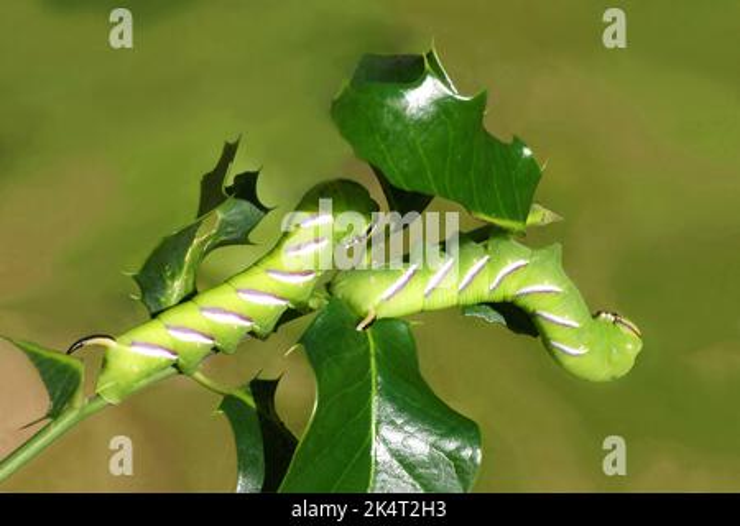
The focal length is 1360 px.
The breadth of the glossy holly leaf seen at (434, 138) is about 2.6cm.
